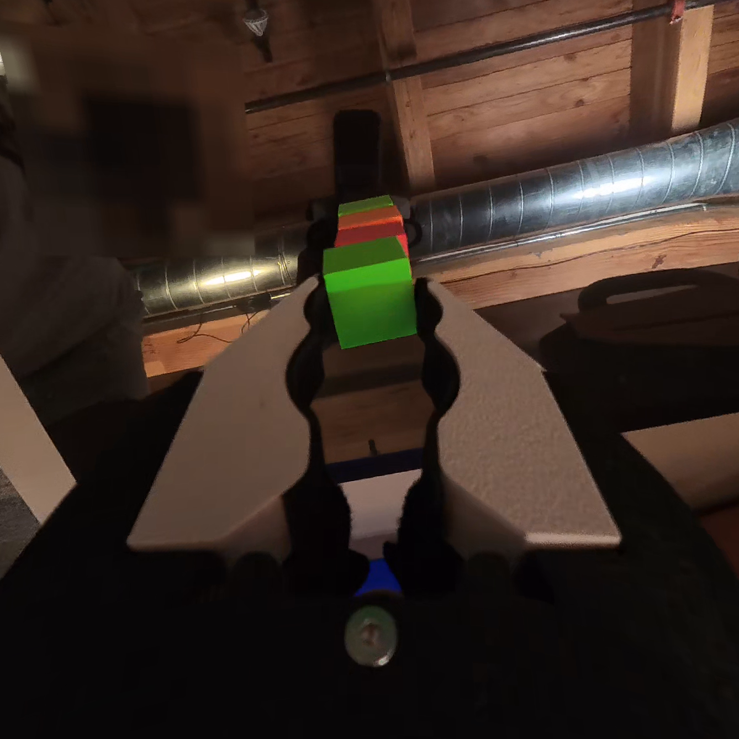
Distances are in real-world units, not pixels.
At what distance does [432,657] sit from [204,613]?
0.086ft

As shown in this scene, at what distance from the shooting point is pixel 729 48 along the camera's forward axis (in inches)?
7.20

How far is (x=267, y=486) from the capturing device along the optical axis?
7.3cm

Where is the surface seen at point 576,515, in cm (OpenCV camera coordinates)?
(3.1, 2.1, 6.8)

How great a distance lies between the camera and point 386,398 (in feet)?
0.87

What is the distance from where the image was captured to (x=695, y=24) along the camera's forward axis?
17.8 centimetres

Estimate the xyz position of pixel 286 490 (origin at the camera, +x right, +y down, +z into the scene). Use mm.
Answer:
(-13, 18, 72)

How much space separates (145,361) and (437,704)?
246 mm

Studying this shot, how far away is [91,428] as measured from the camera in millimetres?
271

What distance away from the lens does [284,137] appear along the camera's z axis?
7.77 inches

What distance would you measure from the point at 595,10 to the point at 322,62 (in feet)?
0.39

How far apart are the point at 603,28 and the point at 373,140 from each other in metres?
0.11

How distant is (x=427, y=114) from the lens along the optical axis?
19.4cm

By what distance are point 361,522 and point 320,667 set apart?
0.27 m

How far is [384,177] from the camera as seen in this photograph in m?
0.21

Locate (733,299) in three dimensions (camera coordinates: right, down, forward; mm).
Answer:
(202, -40, 241)

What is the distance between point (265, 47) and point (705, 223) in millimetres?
232

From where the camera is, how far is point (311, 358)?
0.339 ft
